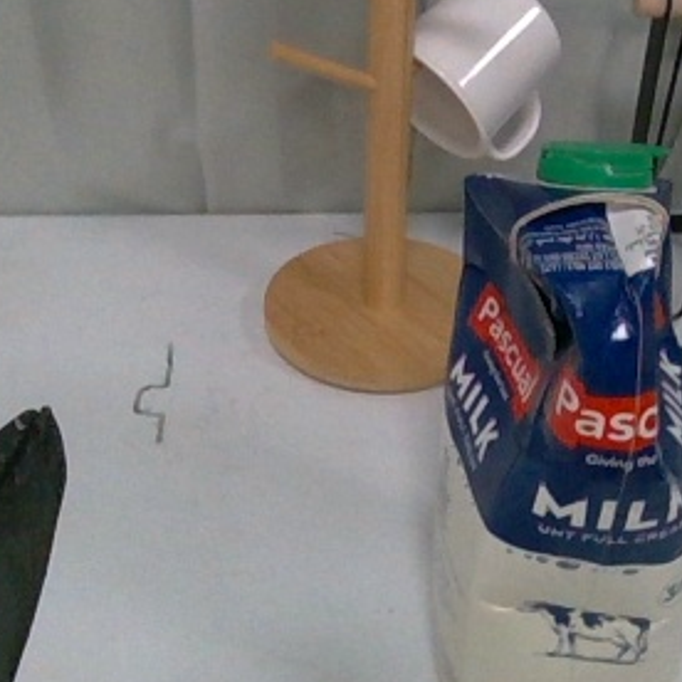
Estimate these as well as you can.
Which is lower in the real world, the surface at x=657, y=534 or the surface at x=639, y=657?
surface at x=639, y=657
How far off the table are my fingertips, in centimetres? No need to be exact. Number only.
26
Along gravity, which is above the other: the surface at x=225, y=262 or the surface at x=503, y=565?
surface at x=503, y=565
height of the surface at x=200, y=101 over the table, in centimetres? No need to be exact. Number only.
9
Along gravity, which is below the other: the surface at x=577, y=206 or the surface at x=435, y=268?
surface at x=435, y=268
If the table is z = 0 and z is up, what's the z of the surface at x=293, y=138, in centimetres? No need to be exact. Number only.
6
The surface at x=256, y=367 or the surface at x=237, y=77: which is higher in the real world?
surface at x=237, y=77
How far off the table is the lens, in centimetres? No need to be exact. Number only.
33
